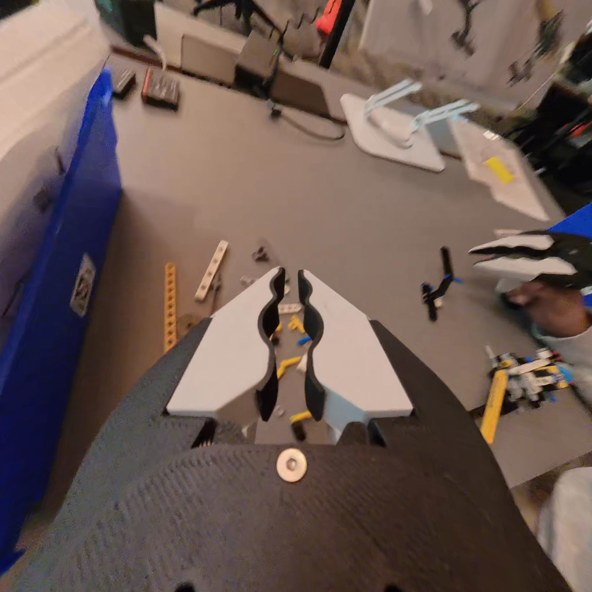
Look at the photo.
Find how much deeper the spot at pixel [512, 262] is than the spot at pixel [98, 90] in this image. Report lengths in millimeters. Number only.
129
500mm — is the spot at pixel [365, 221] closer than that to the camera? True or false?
True
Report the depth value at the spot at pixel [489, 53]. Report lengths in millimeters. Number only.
313
